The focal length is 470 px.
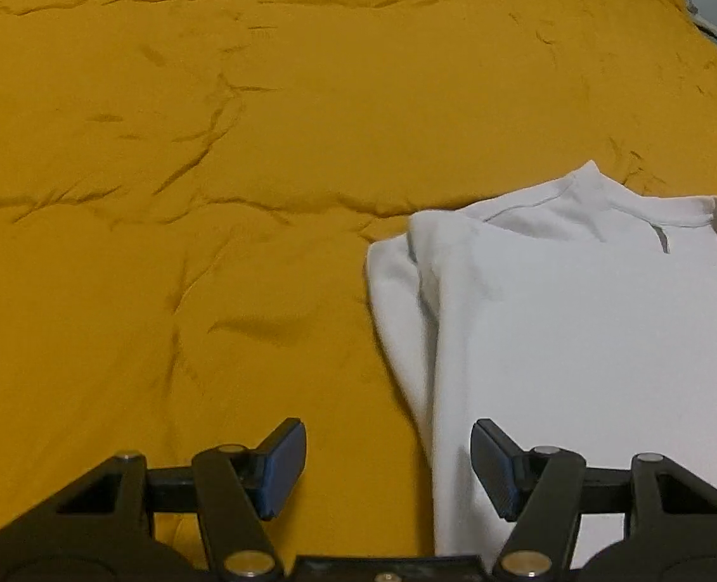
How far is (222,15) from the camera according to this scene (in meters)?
0.466

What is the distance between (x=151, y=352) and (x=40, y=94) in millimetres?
322

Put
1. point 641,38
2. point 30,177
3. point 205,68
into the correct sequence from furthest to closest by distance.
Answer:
point 641,38, point 205,68, point 30,177

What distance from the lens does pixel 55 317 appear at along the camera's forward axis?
235 mm

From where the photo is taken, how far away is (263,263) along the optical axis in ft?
0.846

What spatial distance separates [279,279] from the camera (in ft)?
0.823

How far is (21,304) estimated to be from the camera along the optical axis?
0.777 ft

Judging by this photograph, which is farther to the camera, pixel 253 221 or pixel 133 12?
pixel 133 12

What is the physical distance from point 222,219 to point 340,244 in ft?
0.241

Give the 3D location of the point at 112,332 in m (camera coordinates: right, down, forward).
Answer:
(-0.131, 0.020, 0.228)

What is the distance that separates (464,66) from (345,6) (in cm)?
19.2

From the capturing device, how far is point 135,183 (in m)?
0.297

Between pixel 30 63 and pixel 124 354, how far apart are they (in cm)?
39.3

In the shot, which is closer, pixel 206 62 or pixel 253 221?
pixel 253 221

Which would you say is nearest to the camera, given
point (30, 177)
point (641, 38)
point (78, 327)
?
point (78, 327)

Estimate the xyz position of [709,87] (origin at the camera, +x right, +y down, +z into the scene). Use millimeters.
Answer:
(588, -359, 589)

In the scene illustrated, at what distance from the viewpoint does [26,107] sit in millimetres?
335

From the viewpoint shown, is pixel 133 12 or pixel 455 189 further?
pixel 133 12

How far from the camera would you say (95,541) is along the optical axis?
62mm

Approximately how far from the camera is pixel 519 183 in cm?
32.1

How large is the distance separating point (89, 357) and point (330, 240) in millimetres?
150

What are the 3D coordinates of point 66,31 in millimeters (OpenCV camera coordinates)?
(-342, -303, 412)

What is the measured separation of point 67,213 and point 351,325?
0.213 m
